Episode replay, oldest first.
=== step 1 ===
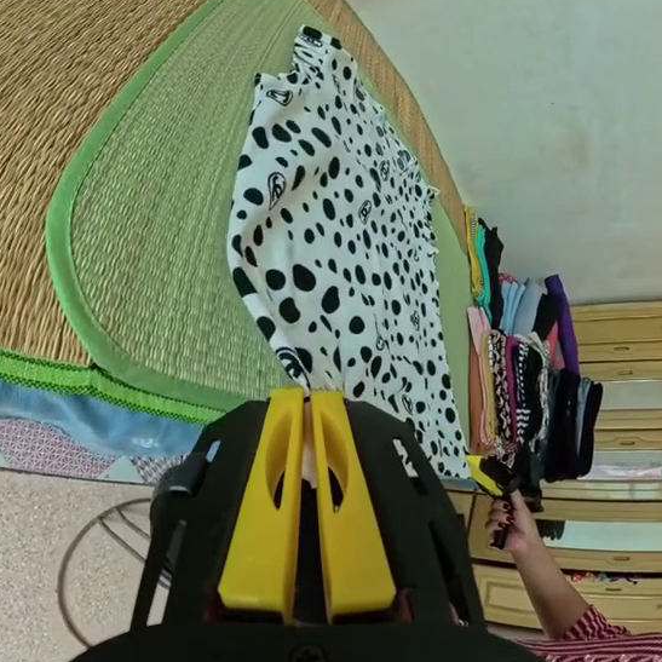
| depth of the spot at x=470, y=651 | 38 mm |
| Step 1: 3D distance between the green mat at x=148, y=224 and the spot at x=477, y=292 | 1240 mm |
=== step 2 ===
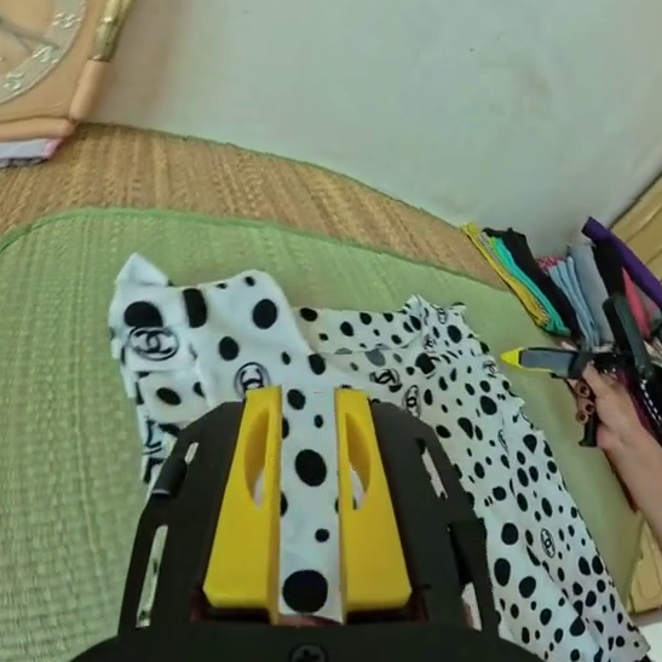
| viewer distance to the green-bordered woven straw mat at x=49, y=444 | 169 mm |
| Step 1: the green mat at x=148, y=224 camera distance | 224 mm |
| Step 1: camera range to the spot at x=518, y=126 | 967 mm |
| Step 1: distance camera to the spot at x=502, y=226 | 1455 mm |
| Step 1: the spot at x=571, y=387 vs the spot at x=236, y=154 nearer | The spot at x=236, y=154 |
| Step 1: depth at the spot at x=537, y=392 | 921 mm |
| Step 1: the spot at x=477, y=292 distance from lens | 1254 mm |
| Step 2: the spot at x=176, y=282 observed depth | 319 mm |
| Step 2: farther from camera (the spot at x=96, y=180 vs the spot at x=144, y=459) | The spot at x=96, y=180 |
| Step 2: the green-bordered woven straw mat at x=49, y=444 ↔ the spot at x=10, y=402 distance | 47 mm |
